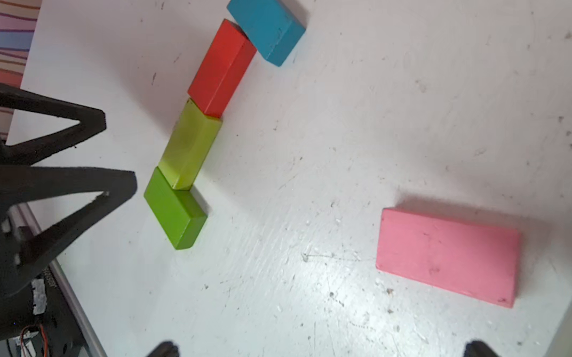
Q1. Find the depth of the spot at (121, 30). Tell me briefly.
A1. Looks like 38.0 centimetres.

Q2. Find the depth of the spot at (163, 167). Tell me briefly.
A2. Looks like 29.9 centimetres.

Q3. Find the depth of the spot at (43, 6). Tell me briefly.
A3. Looks like 52.9 centimetres.

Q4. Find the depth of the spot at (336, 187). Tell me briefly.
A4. Looks like 20.8 centimetres.

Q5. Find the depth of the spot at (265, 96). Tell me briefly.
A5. Looks like 24.9 centimetres.

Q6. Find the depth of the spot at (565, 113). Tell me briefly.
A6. Looks like 13.7 centimetres.

